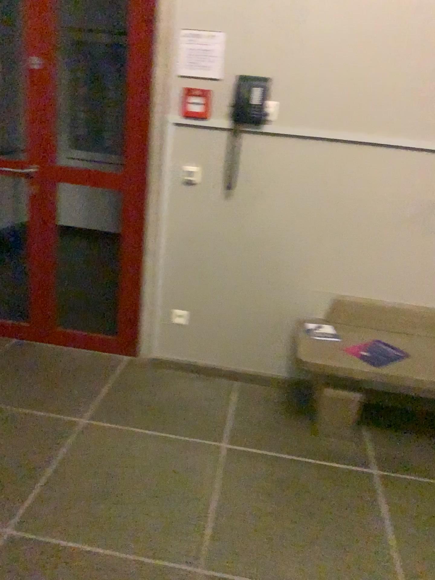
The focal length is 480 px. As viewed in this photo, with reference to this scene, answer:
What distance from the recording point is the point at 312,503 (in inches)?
77.2

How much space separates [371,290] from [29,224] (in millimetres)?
1938

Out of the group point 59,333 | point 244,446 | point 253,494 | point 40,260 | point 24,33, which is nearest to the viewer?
point 253,494

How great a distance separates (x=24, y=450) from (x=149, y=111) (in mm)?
1710

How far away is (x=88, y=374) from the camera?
272 centimetres

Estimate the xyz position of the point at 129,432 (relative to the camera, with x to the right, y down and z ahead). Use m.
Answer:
(-0.41, 0.70, 2.26)

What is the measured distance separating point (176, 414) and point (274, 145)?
4.73 ft

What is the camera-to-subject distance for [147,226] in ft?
8.65

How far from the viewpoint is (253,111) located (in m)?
2.34

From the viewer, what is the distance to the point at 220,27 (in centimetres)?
229

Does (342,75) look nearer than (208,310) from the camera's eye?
Yes

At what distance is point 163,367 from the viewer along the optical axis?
287 cm

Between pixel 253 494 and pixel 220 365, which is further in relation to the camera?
pixel 220 365

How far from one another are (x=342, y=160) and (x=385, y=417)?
137cm

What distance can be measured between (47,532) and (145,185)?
1659mm

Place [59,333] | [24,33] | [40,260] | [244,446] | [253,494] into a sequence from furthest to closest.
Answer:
[59,333] > [40,260] > [24,33] > [244,446] > [253,494]

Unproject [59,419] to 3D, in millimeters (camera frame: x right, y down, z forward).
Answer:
(-753, 647, 2309)

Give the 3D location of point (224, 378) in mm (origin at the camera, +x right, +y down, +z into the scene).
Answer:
(45, 553, 2824)

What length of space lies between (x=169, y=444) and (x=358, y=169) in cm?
160

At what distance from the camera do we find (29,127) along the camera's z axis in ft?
8.48

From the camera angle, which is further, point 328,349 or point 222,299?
point 222,299

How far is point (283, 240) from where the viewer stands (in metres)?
2.57

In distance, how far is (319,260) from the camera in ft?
8.46
